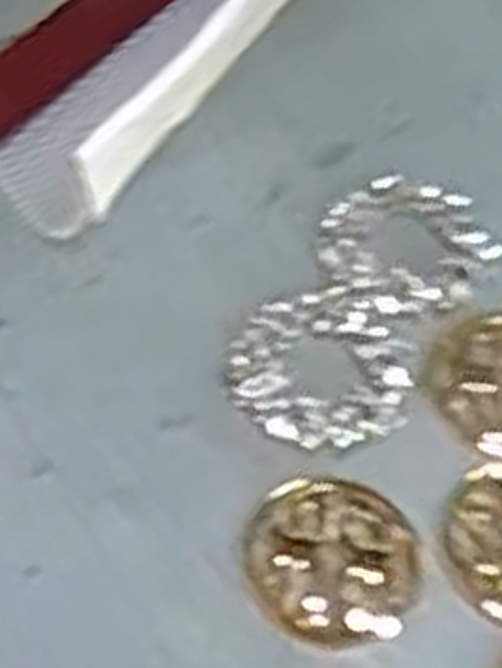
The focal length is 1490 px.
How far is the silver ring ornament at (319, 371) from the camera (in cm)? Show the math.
Opposite edges: (223, 371), (411, 371)
Real span ~ 5.4 cm
Apparent span = 411 - 223 = 188 px
Depth = focal length * real span / apparent span = 1490 * 5.4 / 188 = 42.8 cm
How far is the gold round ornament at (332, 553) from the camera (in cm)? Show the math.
Opposite edges: (241, 565), (424, 565)
Real span ~ 4.9 cm
Apparent span = 424 - 241 = 183 px
Depth = focal length * real span / apparent span = 1490 * 4.9 / 183 = 39.9 cm
